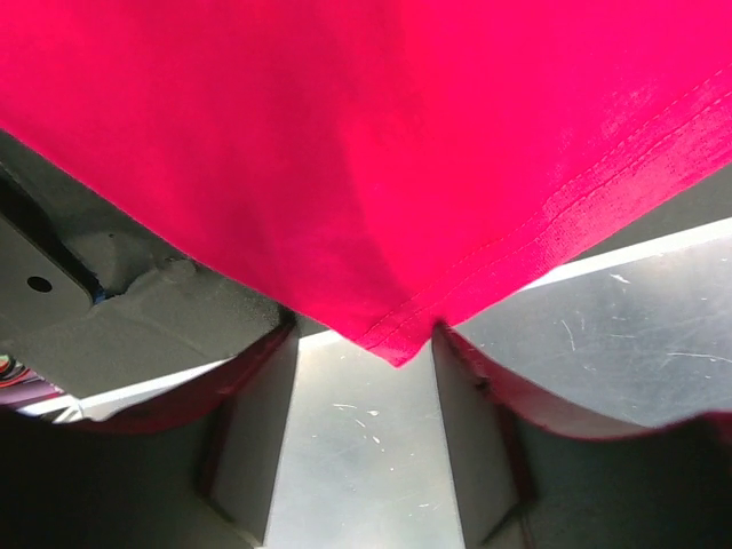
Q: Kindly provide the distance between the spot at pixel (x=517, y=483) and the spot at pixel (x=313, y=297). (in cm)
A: 8.9
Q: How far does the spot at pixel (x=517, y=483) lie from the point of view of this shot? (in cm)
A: 6.0
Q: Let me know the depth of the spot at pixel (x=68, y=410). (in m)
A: 0.176
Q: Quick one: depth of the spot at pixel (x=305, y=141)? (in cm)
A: 10.4
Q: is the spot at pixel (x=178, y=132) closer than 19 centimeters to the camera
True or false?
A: true
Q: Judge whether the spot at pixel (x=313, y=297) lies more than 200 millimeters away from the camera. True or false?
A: false
